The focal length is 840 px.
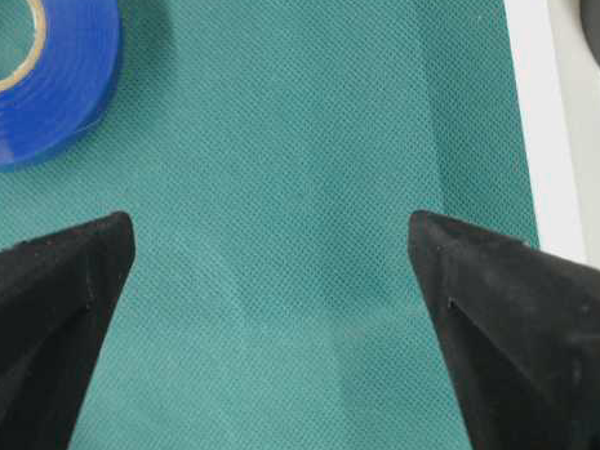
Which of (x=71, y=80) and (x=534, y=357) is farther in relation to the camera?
(x=71, y=80)

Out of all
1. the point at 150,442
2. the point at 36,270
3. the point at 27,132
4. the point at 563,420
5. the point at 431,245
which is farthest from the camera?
the point at 150,442

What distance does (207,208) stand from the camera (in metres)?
0.243

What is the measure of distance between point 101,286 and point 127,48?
12.1 cm

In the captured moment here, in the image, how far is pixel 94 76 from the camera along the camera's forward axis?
221 millimetres

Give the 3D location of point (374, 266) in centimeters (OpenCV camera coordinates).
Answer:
(2.2, 1.2, 24.8)

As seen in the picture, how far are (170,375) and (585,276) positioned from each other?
0.155 m

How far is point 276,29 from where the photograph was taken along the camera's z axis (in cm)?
24.6

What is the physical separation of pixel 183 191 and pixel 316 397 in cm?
7.1

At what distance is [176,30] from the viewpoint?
243mm

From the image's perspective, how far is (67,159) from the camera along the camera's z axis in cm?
23.9

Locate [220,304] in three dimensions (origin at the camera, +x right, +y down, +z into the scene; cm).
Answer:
(-2.3, 2.3, 24.2)

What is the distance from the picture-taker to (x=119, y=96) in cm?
24.1

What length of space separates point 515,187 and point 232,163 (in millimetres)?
85

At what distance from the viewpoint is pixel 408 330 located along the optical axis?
9.79 inches

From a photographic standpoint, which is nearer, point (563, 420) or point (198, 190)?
point (563, 420)

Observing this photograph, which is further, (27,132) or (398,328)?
(398,328)

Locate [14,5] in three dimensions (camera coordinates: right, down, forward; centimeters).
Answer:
(-8.2, -6.3, 23.7)

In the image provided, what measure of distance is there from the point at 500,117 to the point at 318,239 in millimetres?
66

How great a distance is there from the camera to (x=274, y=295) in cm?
24.4

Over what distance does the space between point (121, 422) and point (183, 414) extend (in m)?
0.018

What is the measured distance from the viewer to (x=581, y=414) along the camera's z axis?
86mm

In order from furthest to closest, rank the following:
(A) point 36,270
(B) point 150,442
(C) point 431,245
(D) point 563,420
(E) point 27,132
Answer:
1. (B) point 150,442
2. (E) point 27,132
3. (C) point 431,245
4. (A) point 36,270
5. (D) point 563,420
